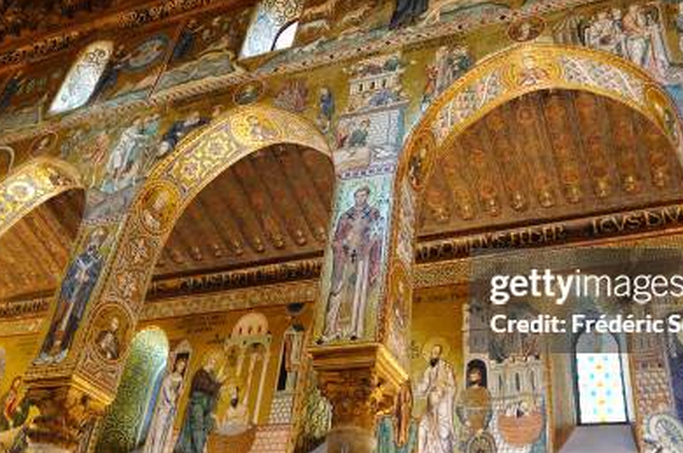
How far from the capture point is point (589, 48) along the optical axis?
21.6ft

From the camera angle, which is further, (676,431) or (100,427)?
(100,427)

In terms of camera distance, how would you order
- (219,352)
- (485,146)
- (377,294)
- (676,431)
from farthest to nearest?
1. (219,352)
2. (485,146)
3. (676,431)
4. (377,294)

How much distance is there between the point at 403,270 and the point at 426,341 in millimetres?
3923

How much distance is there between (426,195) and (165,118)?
13.4 feet

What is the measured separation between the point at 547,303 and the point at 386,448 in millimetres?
3035

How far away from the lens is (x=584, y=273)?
9844mm

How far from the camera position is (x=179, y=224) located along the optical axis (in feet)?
40.9

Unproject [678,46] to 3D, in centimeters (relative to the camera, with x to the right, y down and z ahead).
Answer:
(307, -164, 614)

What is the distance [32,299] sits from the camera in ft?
46.1

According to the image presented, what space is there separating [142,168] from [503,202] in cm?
522

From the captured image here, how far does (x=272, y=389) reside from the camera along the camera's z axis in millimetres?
11140

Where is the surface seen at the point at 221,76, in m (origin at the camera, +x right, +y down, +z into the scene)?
(-1.52, -1.92, 8.86)

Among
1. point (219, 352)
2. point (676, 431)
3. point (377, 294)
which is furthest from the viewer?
point (219, 352)

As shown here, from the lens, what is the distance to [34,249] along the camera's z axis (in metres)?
13.5

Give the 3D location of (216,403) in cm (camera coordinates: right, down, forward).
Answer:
(-198, 281, 1143)

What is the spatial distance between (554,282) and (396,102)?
4.27m

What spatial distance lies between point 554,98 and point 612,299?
2.91 meters

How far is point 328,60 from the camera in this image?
319 inches

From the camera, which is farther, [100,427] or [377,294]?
[100,427]

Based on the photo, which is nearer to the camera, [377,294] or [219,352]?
[377,294]

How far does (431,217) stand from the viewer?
10913mm

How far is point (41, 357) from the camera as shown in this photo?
7419 mm
